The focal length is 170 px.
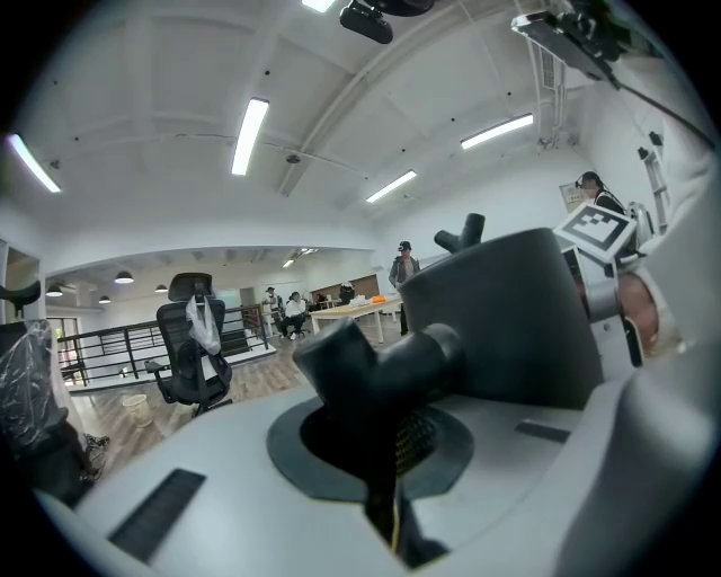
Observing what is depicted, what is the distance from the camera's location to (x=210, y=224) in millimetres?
2358

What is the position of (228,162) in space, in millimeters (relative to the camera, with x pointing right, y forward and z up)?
(-2334, 2099, 2208)

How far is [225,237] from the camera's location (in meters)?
2.548

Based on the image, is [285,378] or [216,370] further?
[285,378]

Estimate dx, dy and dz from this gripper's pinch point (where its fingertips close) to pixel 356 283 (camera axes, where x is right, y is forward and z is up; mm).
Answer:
(-191, 5917, 246)

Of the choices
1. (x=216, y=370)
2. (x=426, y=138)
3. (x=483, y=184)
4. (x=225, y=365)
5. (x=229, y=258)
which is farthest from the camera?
(x=229, y=258)

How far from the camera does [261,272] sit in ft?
14.803

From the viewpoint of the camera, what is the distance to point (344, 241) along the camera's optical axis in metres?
4.315

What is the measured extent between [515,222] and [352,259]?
182.13 inches

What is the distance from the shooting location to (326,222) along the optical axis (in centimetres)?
401.4

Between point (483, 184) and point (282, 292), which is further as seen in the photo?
point (282, 292)

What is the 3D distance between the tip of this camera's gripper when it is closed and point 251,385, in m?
2.244

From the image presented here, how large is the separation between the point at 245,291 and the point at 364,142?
460.9cm

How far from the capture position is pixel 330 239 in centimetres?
404.9

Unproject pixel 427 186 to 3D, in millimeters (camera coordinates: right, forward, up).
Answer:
(1591, 3598, 2479)

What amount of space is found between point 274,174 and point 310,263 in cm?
287.6

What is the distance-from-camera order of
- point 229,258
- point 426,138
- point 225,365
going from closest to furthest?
point 225,365, point 426,138, point 229,258

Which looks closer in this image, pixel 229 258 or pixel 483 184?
pixel 483 184

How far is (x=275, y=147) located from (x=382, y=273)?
13.479 feet

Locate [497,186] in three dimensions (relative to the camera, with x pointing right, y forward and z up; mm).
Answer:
(2779, 2618, 2102)

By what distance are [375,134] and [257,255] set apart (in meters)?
4.149

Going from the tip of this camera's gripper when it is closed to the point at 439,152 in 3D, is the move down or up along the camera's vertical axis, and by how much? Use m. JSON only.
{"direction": "up", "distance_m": 2.672}

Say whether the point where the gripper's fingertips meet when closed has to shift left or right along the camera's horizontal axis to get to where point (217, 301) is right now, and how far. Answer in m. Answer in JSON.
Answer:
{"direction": "left", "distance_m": 1.036}

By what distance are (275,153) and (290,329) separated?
12.594 feet

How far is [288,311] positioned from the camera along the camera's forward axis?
3.970 meters

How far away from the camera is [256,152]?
214.6 cm

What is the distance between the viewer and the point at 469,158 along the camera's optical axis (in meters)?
2.590
